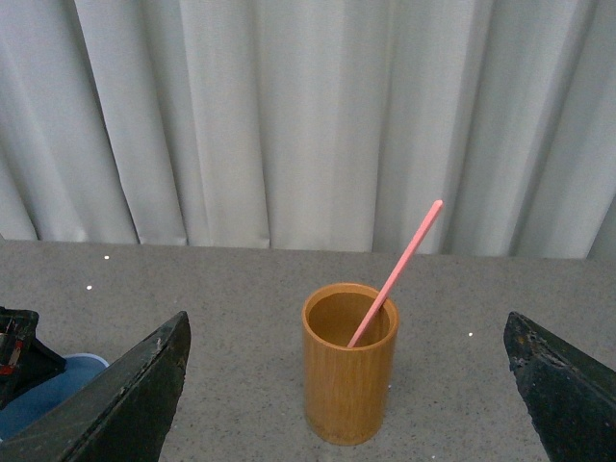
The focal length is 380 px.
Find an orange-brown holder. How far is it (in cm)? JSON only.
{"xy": [348, 376], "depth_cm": 30.3}
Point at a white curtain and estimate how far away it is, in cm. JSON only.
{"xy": [308, 115], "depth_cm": 53.2}
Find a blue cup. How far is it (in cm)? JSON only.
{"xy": [42, 395], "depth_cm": 31.7}
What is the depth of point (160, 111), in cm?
54.5
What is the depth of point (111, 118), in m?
0.521
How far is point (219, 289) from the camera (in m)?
0.549
